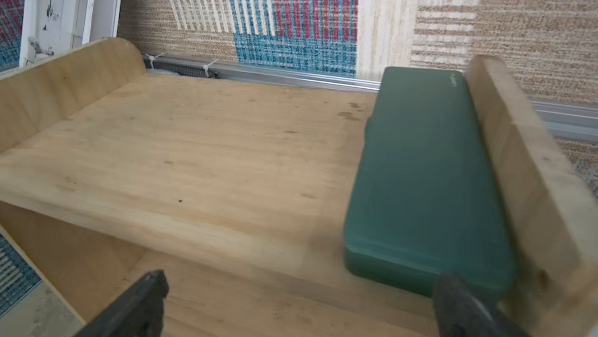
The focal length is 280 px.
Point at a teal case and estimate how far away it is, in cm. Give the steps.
Pixel: (424, 226)
Opposite edges: (356, 177), (496, 186)
Size in pixels = sqrt((496 - 356)**2 + (186 - 177)**2) = 140 px
Physical size ~ 7.2 cm
Depth = focal length * physical size / size in pixels = 280 * 7.2 / 140 = 14.4 cm
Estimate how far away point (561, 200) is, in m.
0.104
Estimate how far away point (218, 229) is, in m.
0.168
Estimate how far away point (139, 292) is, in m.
0.083
